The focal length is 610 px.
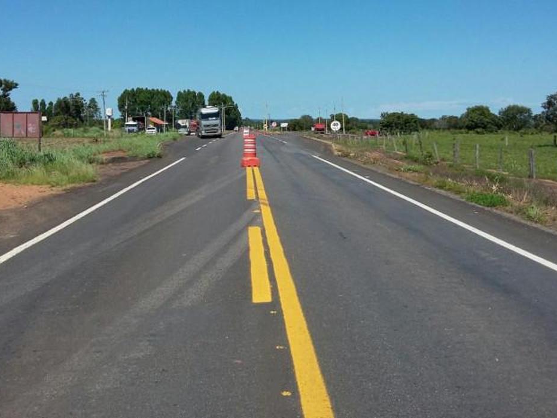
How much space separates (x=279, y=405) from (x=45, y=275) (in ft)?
14.0

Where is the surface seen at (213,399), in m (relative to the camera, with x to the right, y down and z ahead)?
(-0.42, 1.22, 3.91)

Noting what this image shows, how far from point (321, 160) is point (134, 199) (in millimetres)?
17131

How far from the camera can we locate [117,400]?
12.8 feet

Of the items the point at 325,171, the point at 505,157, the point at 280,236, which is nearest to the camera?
the point at 280,236

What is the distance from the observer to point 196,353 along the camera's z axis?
469cm

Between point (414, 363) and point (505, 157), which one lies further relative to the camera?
point (505, 157)

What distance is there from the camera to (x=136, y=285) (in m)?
6.61

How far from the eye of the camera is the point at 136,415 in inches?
146

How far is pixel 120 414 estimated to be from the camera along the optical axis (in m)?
3.71

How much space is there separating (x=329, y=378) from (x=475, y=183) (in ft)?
50.2

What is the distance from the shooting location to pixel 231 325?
5310mm

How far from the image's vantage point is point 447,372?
4382mm

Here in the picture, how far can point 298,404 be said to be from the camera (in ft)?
12.6

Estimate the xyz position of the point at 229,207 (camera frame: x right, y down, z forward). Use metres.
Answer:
(-1.03, -0.03, 12.75)

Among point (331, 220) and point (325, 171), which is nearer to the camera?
point (331, 220)

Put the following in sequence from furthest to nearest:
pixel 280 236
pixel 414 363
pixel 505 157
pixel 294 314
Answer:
pixel 505 157, pixel 280 236, pixel 294 314, pixel 414 363

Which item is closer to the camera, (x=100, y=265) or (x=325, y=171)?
(x=100, y=265)

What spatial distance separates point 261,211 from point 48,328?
7151 millimetres

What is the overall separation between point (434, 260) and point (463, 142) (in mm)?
63824

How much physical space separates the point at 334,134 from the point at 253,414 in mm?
59804

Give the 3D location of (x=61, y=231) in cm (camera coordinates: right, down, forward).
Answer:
(-359, 37, 1004)

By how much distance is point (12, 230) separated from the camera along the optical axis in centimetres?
1023
